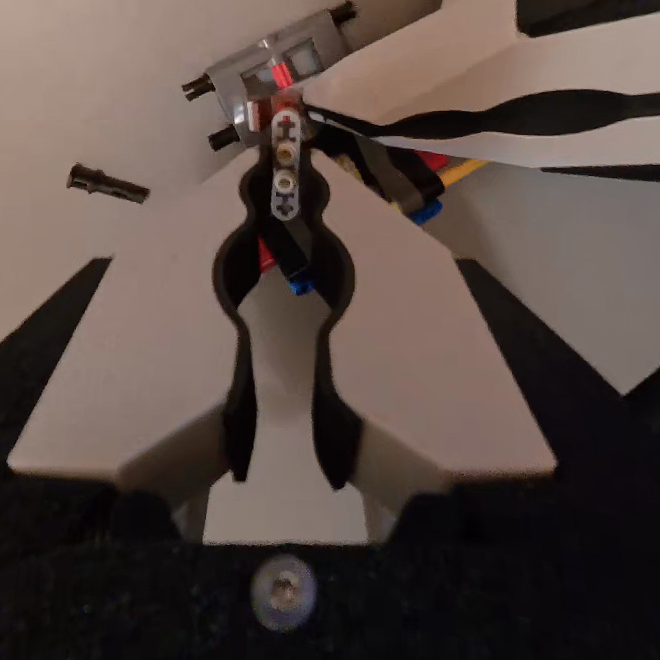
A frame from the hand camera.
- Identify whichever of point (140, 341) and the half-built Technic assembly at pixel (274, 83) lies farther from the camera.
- The half-built Technic assembly at pixel (274, 83).
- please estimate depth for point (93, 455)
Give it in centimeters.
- 6.8 cm.
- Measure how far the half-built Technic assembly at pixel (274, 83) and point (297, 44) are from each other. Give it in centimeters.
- 1.3 cm.
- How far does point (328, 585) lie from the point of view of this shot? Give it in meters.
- 0.057 m.
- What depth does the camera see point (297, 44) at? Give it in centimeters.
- 14.4 cm.
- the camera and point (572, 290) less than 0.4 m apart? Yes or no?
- Yes.
